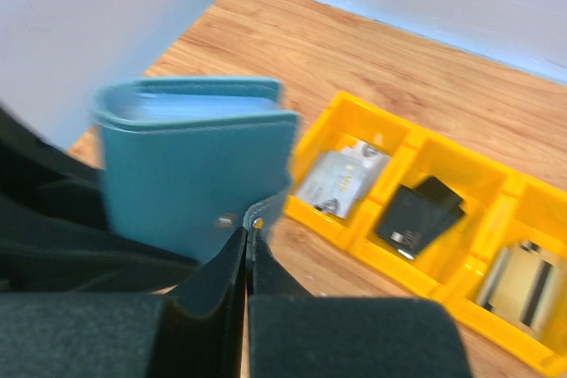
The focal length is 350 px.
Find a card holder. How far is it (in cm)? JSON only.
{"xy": [199, 131], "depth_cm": 11.7}
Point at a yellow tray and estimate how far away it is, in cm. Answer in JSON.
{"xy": [510, 196], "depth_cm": 38.8}
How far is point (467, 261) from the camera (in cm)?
36.4
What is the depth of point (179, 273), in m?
0.166
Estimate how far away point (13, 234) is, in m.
0.111
